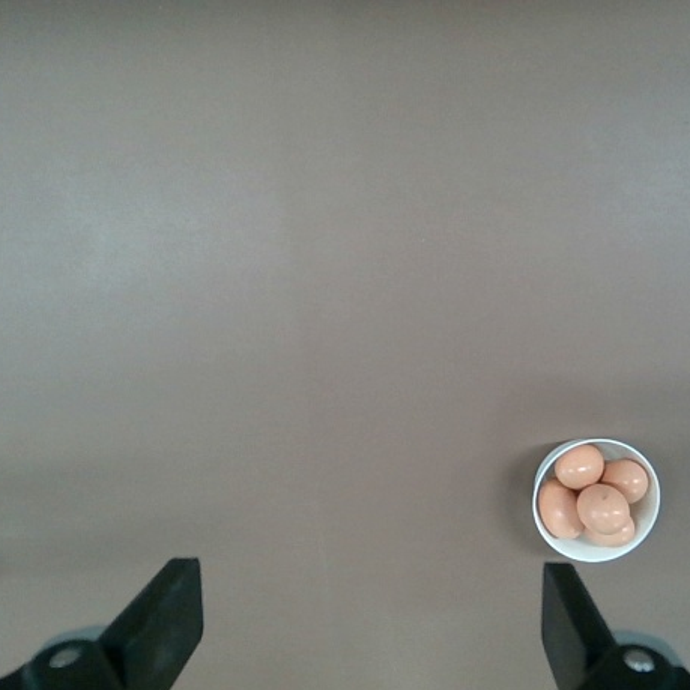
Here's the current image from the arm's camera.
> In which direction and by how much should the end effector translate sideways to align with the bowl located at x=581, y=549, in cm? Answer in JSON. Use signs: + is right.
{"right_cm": 16.8}
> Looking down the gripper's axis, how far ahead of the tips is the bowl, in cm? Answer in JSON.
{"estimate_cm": 36.0}
